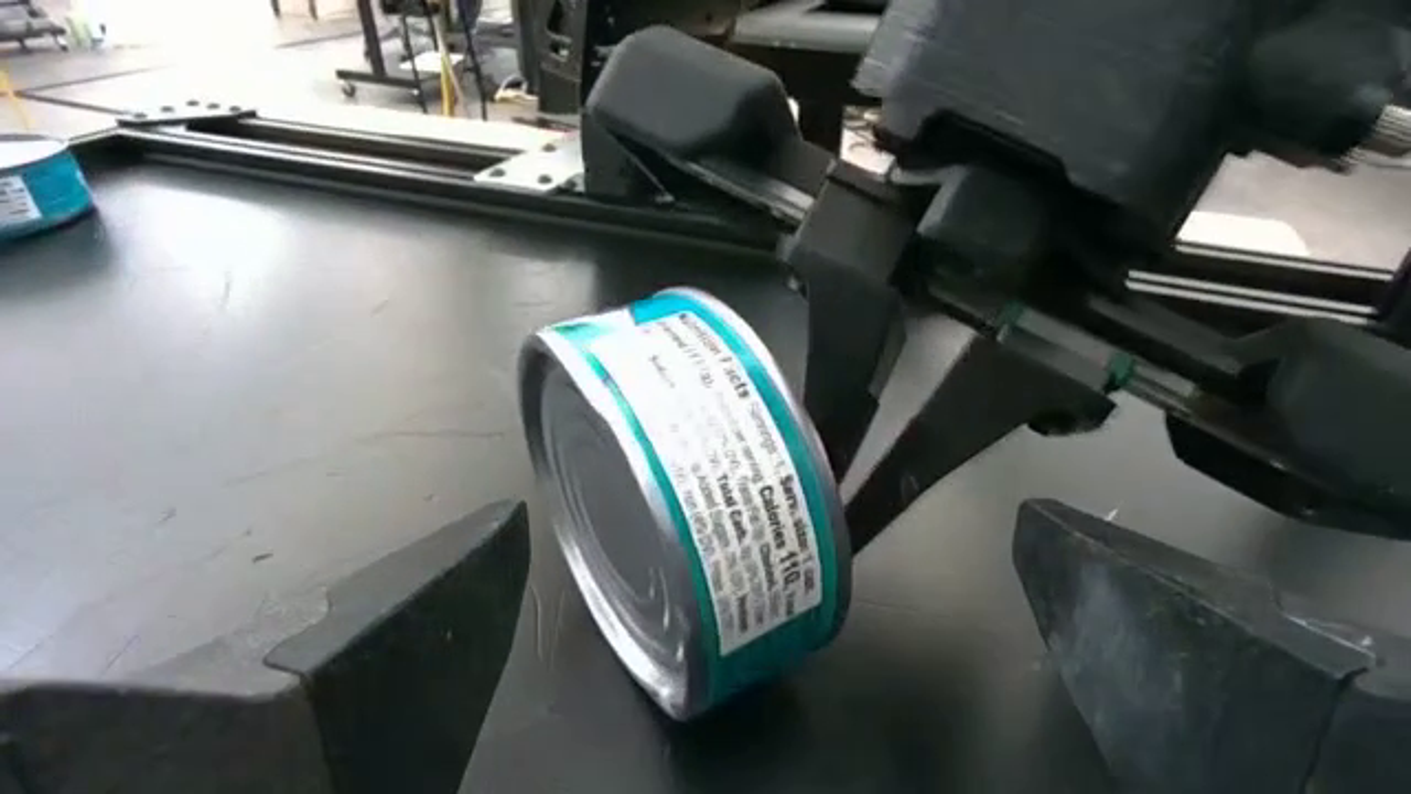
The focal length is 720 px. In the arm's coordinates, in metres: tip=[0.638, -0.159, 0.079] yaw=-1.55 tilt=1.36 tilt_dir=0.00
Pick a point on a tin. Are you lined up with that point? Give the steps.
Tin: pixel (688, 530)
Going straight down, the gripper lands at: (758, 652)
Offset right in the picture: about -0.014 m
Offset up in the picture: about 0.004 m
Picture right, in the arm's axes = (cos(yaw), sin(yaw)) = (cos(-1.55), sin(-1.55)) = (0.021, -1.000)
Picture up, in the arm's axes = (-sin(yaw), cos(yaw)) = (1.000, 0.021)
Move = offset right * picture right + offset up * picture up = -0.014 * (0.021, -1.000) + 0.004 * (1.000, 0.021) = (0.004, 0.014) m
Target = tip + move = (0.638, -0.159) + (0.004, 0.014) = (0.642, -0.145) m
Length of the move = sqrt(0.004^2 + 0.014^2) = 0.015 m
Lined up (within 0.02 m)? 0.015 < 0.02, so yes
